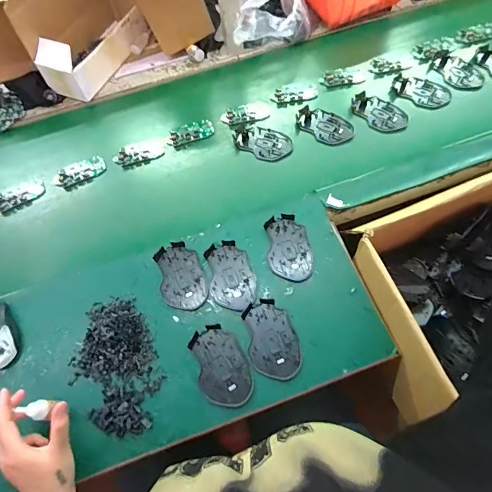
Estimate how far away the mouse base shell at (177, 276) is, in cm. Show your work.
Endpoints: (173, 241), (190, 311)
True span ≈ 11.7 cm
Apparent span = √((190 − 173)² + (311 − 241)²) = 72 px
Focal length ≈ 350 px
Distance = focal length × true span / apparent span = 350 × 11.7 / 72 = 56.9 cm
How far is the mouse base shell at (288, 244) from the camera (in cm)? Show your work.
Endpoints: (285, 214), (293, 282)
True span ≈ 11.5 cm
Apparent span = √((293 − 285)² + (282 − 214)²) = 68 px
Distance = focal length × true span / apparent span = 350 × 11.5 / 68 = 59.2 cm
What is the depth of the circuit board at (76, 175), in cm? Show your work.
Endpoints: (53, 183), (105, 163)
True span ≈ 11.2 cm
Apparent span = √((105 − 53)² + (183 − 163)²) = 56 px
Distance = focal length × true span / apparent span = 350 × 11.2 / 56 = 70.0 cm
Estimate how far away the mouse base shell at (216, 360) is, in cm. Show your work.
Endpoints: (210, 324), (233, 407)
True span ≈ 12.5 cm
Apparent span = √((233 − 210)² + (407 − 324)²) = 86 px
Distance = focal length × true span / apparent span = 350 × 12.5 / 86 = 50.9 cm
